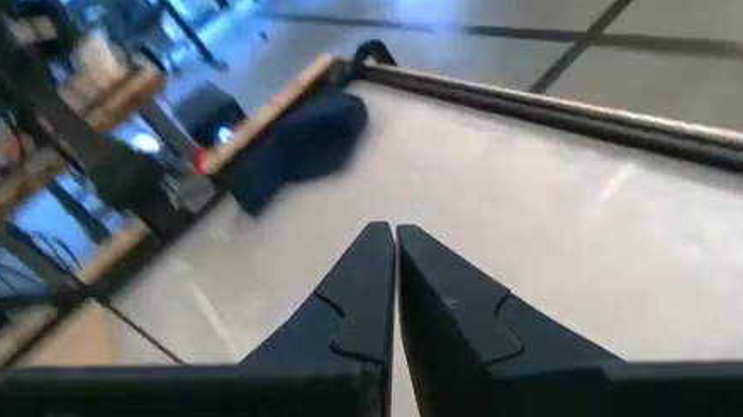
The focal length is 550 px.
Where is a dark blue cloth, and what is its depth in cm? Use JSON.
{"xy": [306, 146], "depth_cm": 76.9}
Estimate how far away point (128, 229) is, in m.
0.938
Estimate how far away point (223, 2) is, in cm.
447.8
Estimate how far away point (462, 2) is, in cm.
311.7
